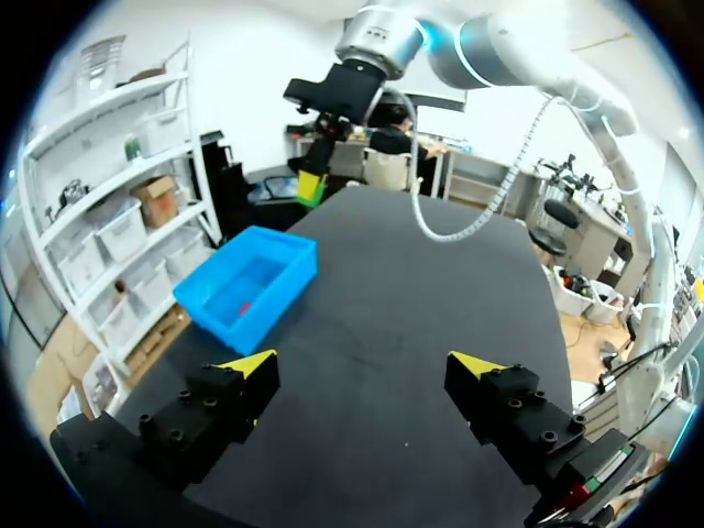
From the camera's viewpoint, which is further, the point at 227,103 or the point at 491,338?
the point at 227,103

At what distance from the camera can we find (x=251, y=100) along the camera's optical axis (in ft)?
5.145

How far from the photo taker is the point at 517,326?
0.354m

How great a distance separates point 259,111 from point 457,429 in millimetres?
2539

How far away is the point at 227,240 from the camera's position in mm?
1397

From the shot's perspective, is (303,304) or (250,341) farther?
(303,304)

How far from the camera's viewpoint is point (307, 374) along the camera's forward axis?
0.285m

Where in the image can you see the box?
[248, 290]

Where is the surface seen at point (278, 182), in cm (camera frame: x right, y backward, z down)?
(-70.4, -178.3, -73.8)

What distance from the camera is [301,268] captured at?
0.389 metres

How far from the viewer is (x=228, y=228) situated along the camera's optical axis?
151.5 centimetres

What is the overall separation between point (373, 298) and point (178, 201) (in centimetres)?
150.3

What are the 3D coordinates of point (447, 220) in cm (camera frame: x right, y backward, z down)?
(26.1, -67.0, -14.9)

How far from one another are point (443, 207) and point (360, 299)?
52.8 centimetres

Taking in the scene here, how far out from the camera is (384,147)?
64.91 inches

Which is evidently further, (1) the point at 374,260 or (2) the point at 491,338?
(1) the point at 374,260

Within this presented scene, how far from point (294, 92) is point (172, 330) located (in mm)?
1510

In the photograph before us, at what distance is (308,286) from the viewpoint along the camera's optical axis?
423mm
